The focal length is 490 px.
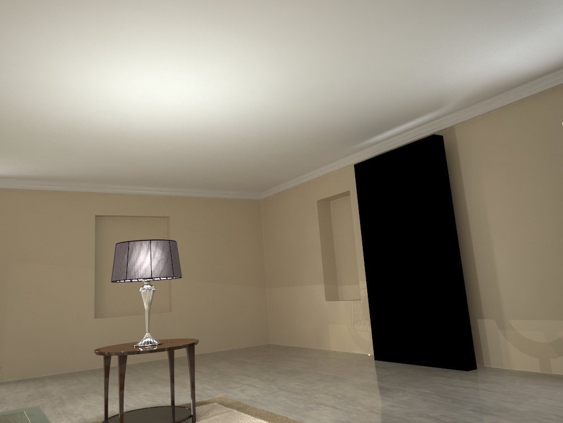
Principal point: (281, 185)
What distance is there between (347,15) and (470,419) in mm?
2455

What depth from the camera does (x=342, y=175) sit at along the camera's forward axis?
20.3ft

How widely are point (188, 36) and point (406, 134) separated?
2.97 m

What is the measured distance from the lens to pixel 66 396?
14.5 ft

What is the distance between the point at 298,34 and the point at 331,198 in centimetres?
364

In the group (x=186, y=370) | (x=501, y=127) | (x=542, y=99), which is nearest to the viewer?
(x=542, y=99)

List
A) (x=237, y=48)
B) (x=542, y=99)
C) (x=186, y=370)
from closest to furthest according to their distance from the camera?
(x=237, y=48), (x=542, y=99), (x=186, y=370)

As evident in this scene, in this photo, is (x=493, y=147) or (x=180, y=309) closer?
(x=493, y=147)

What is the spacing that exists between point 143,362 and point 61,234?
1959 millimetres

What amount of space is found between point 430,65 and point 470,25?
568 millimetres

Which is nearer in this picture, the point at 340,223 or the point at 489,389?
the point at 489,389

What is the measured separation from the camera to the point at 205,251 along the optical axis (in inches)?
284

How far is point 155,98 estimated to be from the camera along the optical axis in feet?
12.8

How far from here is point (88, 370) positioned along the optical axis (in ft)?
19.7

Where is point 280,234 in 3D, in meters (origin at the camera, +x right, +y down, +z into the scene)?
(-0.02, 0.75, 7.38)

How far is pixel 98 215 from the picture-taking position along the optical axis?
6514mm

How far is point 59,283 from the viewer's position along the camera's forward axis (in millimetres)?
6088

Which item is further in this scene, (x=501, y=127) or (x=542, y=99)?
(x=501, y=127)

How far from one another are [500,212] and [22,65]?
3.95 metres

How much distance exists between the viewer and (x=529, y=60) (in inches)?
146

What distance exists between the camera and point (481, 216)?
176 inches

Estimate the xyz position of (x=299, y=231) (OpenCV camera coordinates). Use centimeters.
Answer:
(26, 66, 693)

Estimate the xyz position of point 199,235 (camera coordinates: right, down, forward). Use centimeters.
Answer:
(-121, 74, 722)
